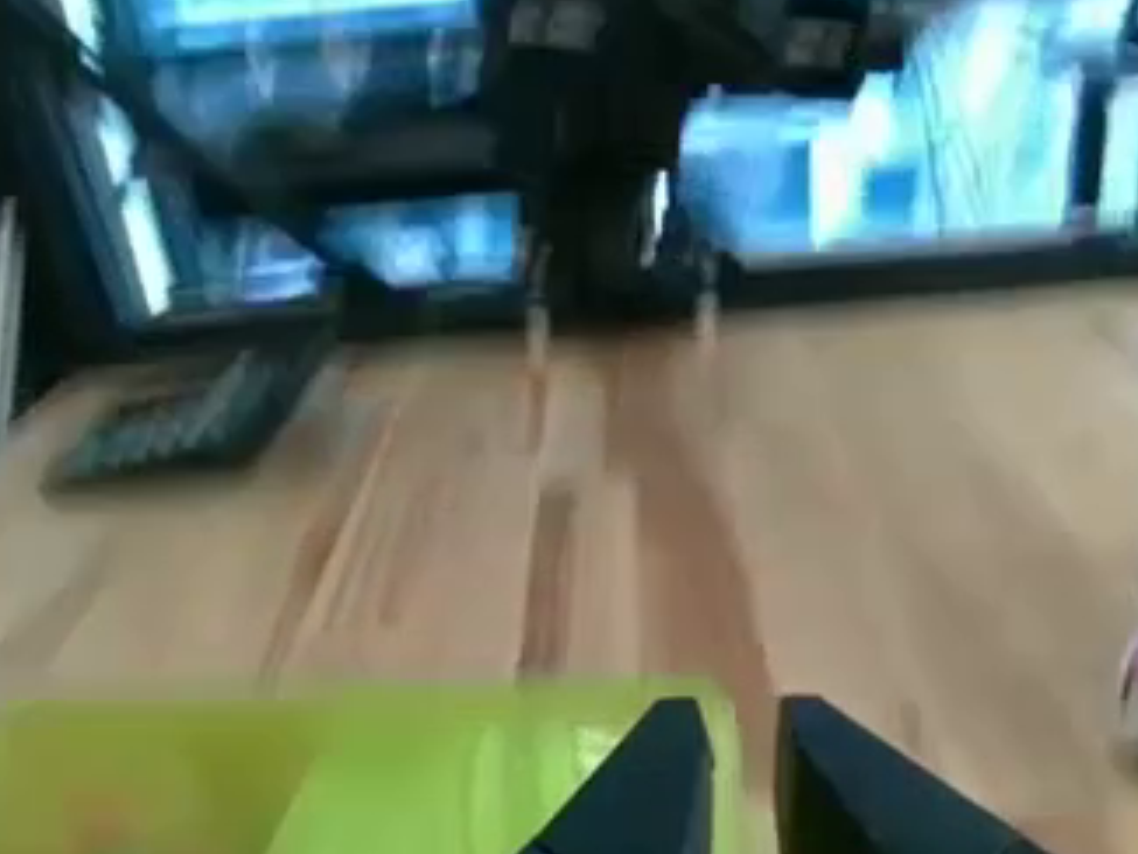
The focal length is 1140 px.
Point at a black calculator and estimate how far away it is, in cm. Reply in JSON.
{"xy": [197, 428], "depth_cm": 57.5}
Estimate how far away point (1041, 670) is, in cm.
38.2
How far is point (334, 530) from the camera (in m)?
0.51
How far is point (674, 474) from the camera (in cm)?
53.9
